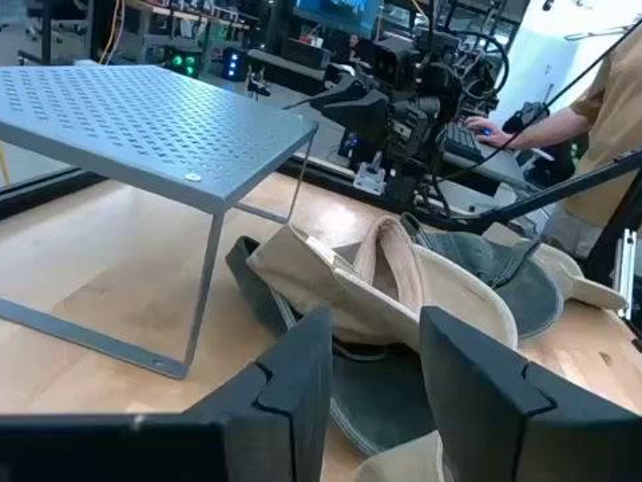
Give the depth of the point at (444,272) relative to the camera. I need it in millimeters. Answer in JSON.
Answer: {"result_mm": 394}
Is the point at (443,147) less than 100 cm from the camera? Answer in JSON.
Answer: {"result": true}
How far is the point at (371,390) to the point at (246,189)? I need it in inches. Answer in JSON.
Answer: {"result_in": 6.8}
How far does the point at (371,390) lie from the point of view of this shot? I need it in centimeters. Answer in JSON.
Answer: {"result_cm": 32.1}
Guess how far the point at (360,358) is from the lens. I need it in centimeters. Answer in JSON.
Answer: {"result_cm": 34.6}
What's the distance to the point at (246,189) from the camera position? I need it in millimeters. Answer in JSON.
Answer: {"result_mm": 267}
